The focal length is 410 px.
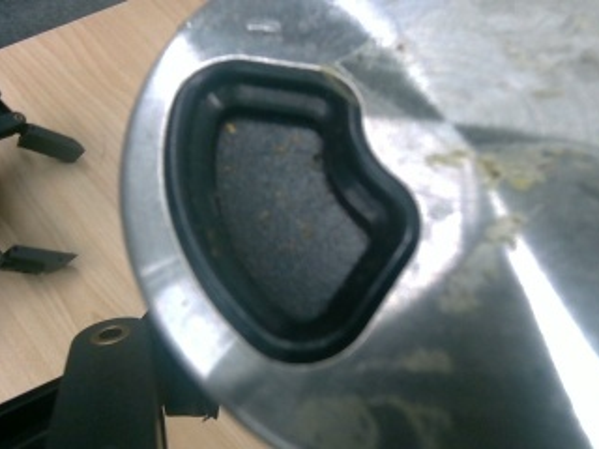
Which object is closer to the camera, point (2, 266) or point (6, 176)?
point (2, 266)

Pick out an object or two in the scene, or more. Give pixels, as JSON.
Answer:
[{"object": "shiny round metal lid", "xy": [515, 232]}]

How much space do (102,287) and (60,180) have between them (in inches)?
3.98

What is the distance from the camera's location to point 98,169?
0.34 meters

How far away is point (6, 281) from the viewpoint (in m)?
0.30

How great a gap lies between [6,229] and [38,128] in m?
0.08

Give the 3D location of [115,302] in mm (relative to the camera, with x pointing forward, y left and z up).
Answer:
(297, 129, -55)

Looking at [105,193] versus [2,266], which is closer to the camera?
[2,266]

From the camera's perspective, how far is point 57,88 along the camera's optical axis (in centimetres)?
37.8

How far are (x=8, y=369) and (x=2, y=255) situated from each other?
7.7 cm

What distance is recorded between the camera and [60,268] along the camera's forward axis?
0.988 feet

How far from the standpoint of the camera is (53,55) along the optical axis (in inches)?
15.53

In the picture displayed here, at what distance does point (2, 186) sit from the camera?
334 millimetres

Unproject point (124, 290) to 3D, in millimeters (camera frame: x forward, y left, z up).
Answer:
(301, 124, -48)

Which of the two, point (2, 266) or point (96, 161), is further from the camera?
point (96, 161)

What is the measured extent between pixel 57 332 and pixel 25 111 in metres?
0.20

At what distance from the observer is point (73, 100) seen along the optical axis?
37.3 cm

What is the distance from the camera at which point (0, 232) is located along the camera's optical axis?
317 mm
